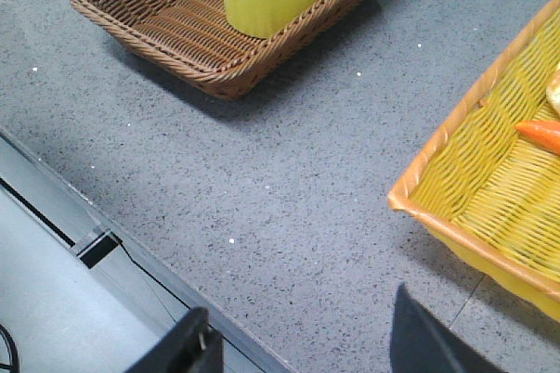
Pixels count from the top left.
(1) how far is the yellow basket at (511,206) in front of gripper along the direction its pointing
Reply in plain English.
Solution: Moving straight along its axis, the tool tip reaches the level of the yellow basket at (511,206) after 25.5 cm.
(2) quick check: the yellow basket at (511,206) left or right of the tool tip
Reply in plain English.
Solution: To reach the yellow basket at (511,206), the hand has to go right.
